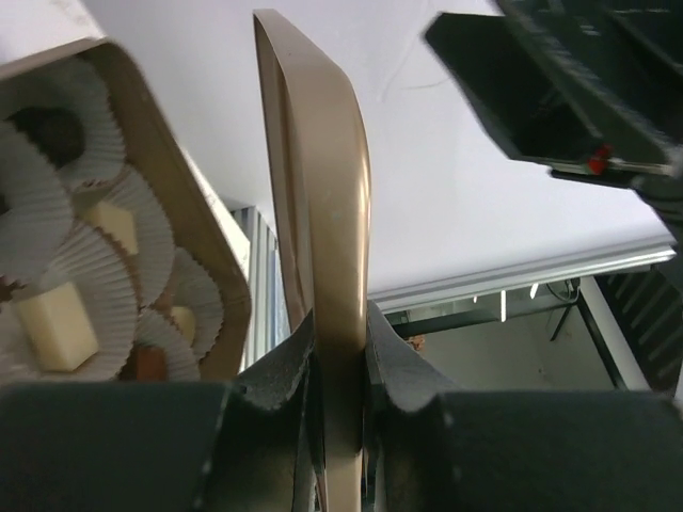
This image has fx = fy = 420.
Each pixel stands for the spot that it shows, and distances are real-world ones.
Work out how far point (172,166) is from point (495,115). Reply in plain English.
In the real scene, point (172,166) and point (495,115) are separated by 7.2 in, point to point.

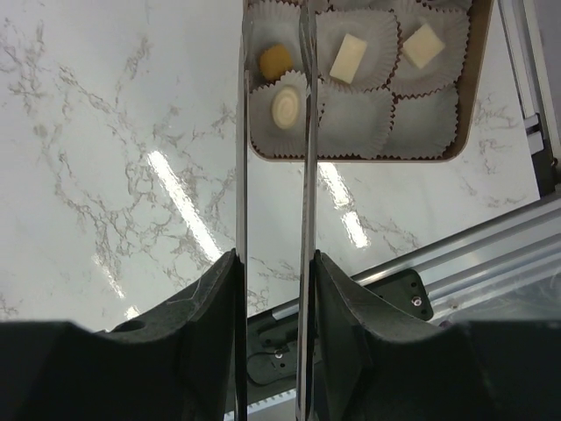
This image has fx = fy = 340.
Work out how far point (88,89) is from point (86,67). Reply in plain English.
In the real scene, point (88,89) and point (86,67) are separated by 0.7 in, point to point.

